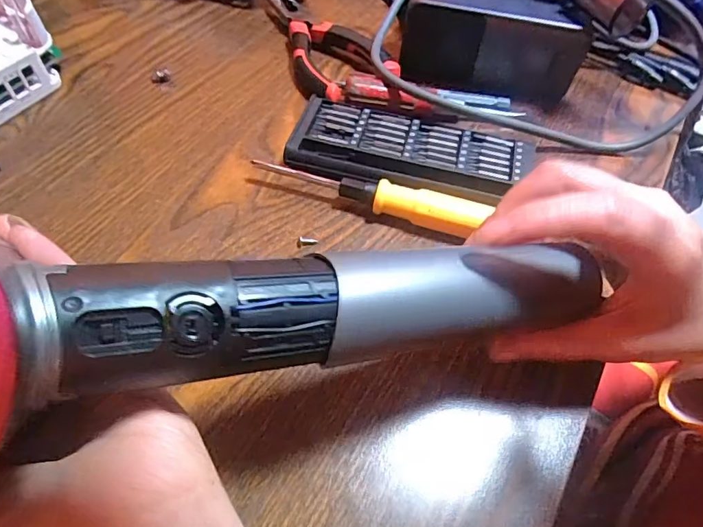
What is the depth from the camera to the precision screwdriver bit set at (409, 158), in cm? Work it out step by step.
Edges: (292, 132), (525, 175)
True span across the line of sight ≈ 15.6 cm
Apparent span = sqrt((525 - 292)^2 + (175 - 132)^2) = 237 px
Focal length ≈ 450 px
Distance = focal length * true span / apparent span = 450 * 15.6 / 237 = 29.6 cm
